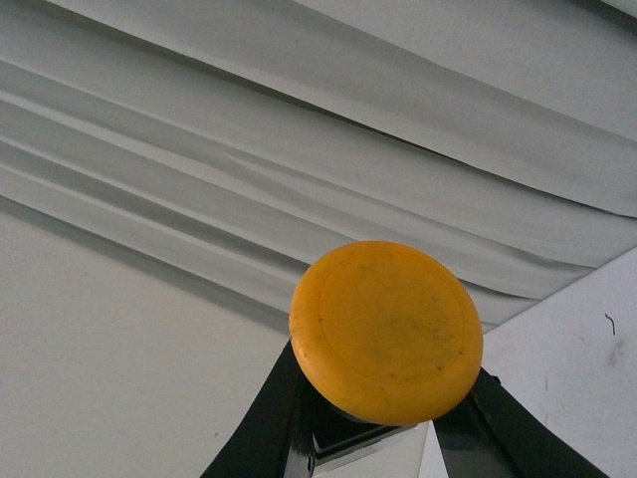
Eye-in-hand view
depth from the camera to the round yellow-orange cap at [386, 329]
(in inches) The round yellow-orange cap at [386, 329] sits about 2.8 inches away.
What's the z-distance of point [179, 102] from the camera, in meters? Close to 0.440 meters.
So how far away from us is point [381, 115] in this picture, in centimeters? That's 38.7 centimeters.
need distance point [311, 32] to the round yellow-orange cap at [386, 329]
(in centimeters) About 33.8 centimeters.
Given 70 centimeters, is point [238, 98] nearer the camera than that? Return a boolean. true
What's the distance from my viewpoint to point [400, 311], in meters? 0.072 meters from the camera.
